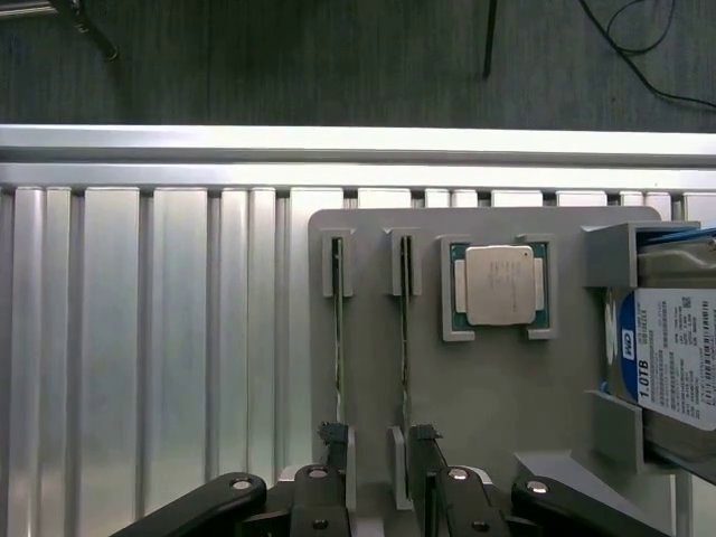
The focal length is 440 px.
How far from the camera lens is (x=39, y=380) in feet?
0.826

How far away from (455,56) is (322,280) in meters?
1.088

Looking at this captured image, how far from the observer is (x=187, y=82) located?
1.088 m

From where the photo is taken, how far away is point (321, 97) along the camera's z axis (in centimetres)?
110.6

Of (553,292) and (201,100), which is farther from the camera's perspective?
(201,100)

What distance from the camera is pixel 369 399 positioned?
0.810 ft

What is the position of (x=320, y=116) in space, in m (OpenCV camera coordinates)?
(-0.092, -0.393, 1.103)

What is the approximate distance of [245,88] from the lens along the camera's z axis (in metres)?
1.096

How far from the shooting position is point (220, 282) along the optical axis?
25.9cm

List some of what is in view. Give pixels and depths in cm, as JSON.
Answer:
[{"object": "blue-labelled hard drive", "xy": [670, 359], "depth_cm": 19.9}, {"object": "ribbed aluminium table", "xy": [133, 336], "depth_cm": 25.4}, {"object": "grey holder plate", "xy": [491, 392], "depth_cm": 25.0}, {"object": "CPU", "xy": [498, 284], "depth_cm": 23.9}]

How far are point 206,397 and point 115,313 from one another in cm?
7.2

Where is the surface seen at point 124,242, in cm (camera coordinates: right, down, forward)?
(-13.6, -1.8, 25.6)

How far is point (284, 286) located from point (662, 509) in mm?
256

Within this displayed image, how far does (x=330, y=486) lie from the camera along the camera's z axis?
0.095m

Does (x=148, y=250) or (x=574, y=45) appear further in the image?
(x=574, y=45)

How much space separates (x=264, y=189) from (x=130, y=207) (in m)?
0.079

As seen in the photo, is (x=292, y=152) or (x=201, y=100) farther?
(x=201, y=100)

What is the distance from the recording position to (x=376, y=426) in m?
0.246
